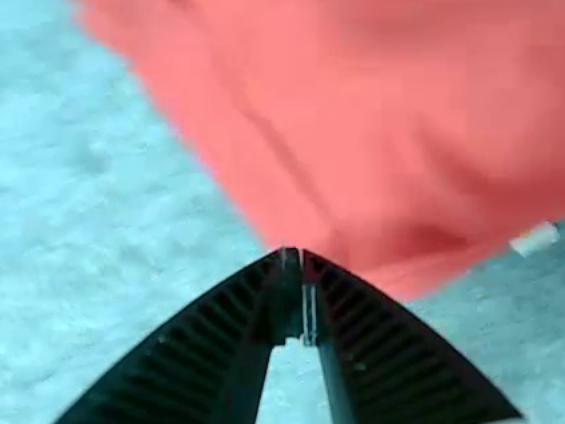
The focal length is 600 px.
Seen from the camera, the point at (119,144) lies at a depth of 184 millimeters.
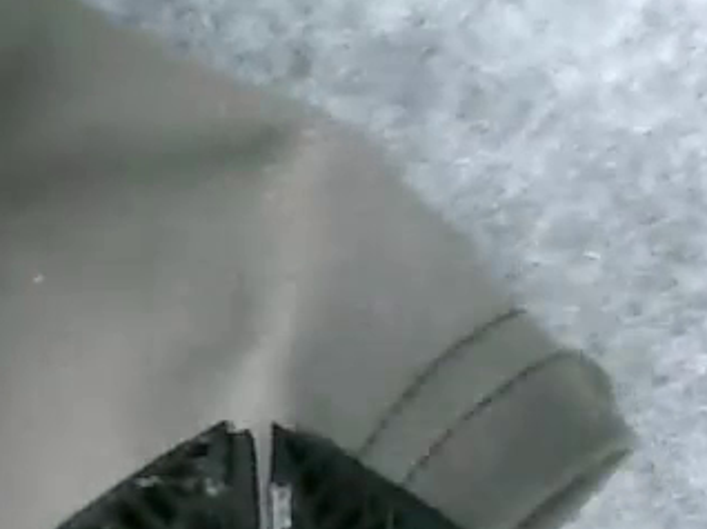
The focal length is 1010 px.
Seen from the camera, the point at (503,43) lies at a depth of 141 millimeters.
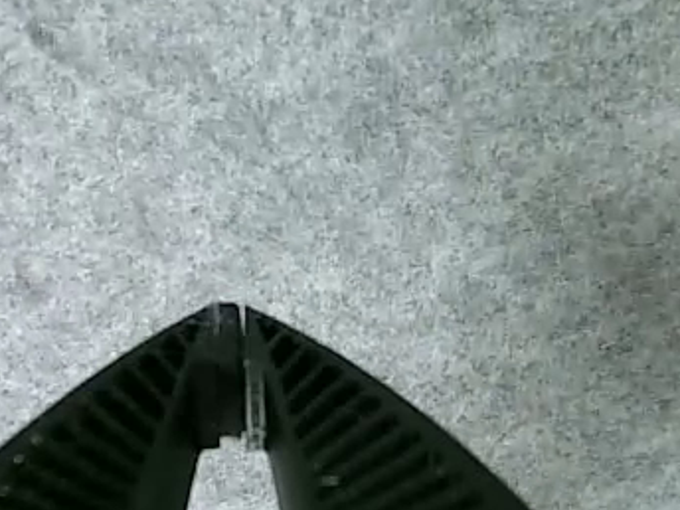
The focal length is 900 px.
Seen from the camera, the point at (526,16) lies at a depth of 214 millimeters.
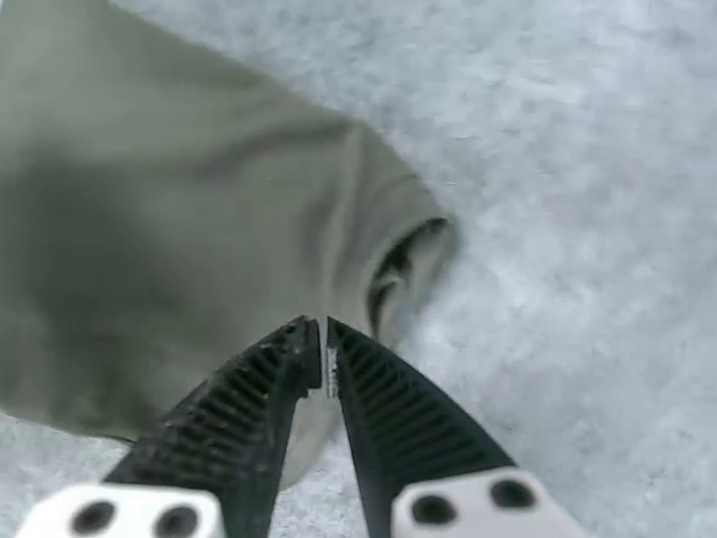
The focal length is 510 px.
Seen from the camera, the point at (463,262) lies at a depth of 222 millimeters.
